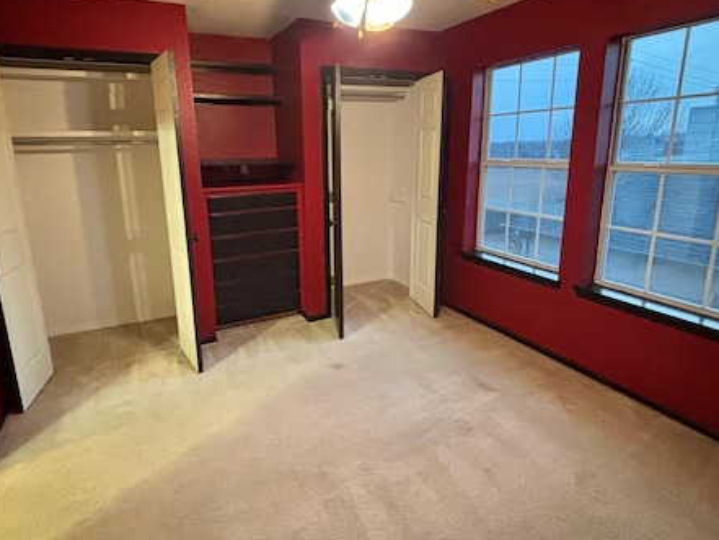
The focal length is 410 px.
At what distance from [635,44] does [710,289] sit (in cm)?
139

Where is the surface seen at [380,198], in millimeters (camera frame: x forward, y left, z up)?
(4440, -208, 793)

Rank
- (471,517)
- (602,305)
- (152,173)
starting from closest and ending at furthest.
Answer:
(471,517), (602,305), (152,173)

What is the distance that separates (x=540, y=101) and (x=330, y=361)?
2368 mm

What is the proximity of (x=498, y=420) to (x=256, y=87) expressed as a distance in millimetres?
3099

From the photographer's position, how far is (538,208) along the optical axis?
309cm

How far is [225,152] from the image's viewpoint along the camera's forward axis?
3.45 m

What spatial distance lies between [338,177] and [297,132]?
61cm

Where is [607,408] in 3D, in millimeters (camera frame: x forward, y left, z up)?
(2491, -1368, -756)

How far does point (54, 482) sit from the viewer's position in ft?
6.19

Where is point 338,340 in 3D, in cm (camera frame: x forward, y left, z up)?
(325, 18, -52)

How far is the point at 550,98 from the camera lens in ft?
9.50

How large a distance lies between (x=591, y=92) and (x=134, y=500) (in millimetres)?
3200

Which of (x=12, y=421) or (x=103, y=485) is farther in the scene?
(x=12, y=421)

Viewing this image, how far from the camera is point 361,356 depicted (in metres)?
3.02

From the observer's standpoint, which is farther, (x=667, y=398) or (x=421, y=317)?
(x=421, y=317)

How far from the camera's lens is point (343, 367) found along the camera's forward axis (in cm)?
287

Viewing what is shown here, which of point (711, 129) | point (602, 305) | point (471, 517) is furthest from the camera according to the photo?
point (602, 305)

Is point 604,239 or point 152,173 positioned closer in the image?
point 604,239

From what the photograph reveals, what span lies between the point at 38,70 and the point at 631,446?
432cm

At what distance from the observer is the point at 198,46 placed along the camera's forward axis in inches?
124

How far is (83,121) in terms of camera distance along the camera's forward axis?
2942 mm

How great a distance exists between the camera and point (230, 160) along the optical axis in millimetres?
3244
